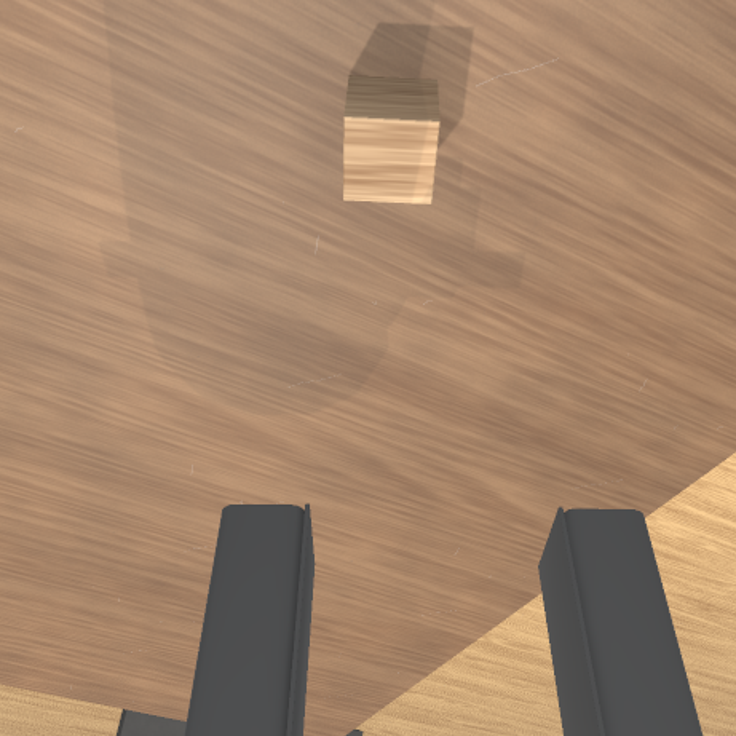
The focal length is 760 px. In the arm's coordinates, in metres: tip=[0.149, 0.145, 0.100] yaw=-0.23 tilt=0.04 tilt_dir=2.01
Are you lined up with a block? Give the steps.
Block: pixel (390, 139)
Spot straight below the gripper: (420, 129)
Offset right in the picture ≈ -0.008 m
Offset up in the picture ≈ -0.004 m
Picture right, in the arm's axes = (cos(yaw), sin(yaw)) = (cos(-0.23), sin(-0.23)) = (0.974, -0.228)
Picture up, in the arm's axes = (-sin(yaw), cos(yaw)) = (0.228, 0.974)
Move = offset right × picture right + offset up × picture up = -0.008 × (0.974, -0.228) + (-0.004) × (0.228, 0.974) = (-0.009, -0.002) m
Target = tip + move = (0.149, 0.145) + (-0.009, -0.002) = (0.140, 0.143) m
Length of the move = √((-0.009)² + (-0.002)²) = 0.009 m
Lined up (within 0.02 m)? 0.009 < 0.02, so yes
